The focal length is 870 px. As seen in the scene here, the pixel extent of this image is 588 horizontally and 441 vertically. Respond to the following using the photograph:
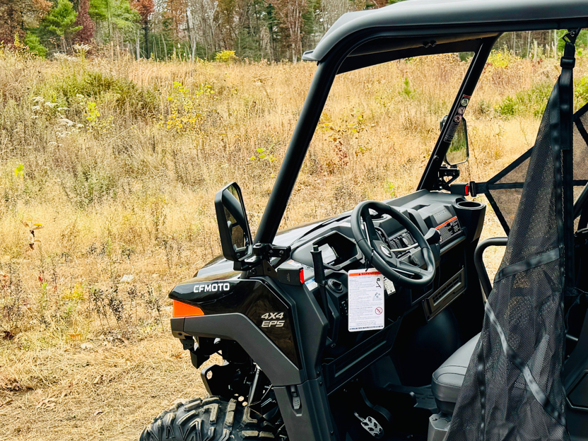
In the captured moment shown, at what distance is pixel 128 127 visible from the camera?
1116cm

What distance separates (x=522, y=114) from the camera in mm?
10490

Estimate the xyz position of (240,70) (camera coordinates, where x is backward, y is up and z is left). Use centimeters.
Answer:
(-1488, 250, 84)

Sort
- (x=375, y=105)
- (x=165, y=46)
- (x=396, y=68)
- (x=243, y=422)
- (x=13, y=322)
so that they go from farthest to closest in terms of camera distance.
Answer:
1. (x=165, y=46)
2. (x=375, y=105)
3. (x=13, y=322)
4. (x=396, y=68)
5. (x=243, y=422)

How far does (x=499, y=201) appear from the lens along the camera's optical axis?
276 cm

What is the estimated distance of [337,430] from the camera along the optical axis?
323 cm

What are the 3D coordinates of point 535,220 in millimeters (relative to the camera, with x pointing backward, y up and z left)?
(-2325, 1, -661)

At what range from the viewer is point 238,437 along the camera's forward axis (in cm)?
316

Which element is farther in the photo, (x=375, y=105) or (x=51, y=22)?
(x=51, y=22)

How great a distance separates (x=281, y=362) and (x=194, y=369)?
263 centimetres

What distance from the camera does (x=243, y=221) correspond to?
112 inches

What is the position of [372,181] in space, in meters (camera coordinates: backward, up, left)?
(-9.20, 0.41, -0.83)

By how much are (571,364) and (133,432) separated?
2903mm

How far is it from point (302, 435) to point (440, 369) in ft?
1.78

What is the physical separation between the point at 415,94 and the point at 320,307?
21.3 feet

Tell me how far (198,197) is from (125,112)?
3.25m

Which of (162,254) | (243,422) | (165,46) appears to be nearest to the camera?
(243,422)

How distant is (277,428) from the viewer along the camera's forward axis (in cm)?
324

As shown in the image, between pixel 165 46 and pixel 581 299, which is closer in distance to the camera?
pixel 581 299

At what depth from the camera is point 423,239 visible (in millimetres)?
3208

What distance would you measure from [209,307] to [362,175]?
21.0 feet

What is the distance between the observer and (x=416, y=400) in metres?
3.43

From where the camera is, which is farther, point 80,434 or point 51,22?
point 51,22
